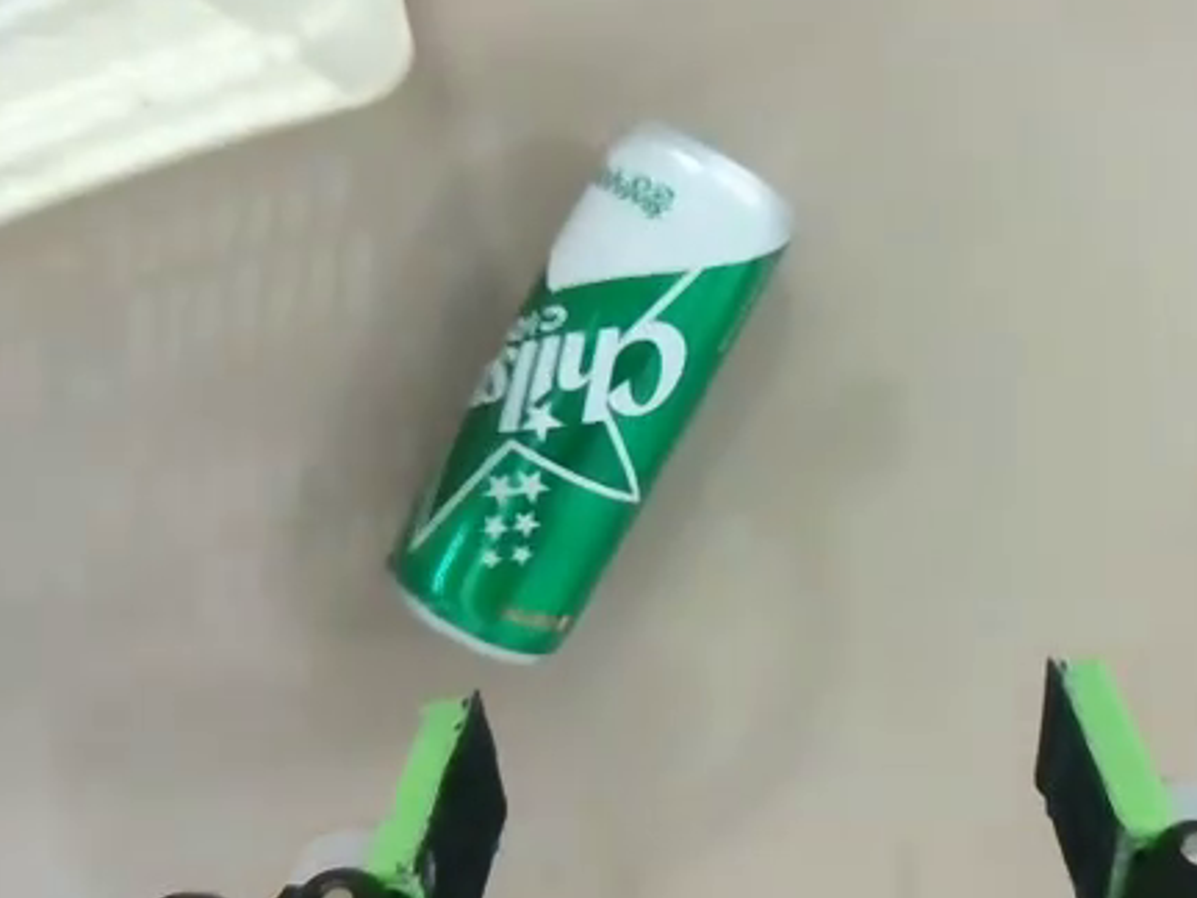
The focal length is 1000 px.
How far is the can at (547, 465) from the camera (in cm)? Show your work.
Real size ~ 13.2 cm
Edges: (452, 636), (719, 157)
Apparent size = sqrt((719 - 452)**2 + (636 - 157)**2) = 548 px
Distance from the camera = focal length * real size / apparent size = 1000 * 13.2 / 548 = 24.1 cm
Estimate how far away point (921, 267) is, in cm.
29.3
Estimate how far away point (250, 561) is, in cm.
27.5
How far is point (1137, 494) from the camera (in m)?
0.321
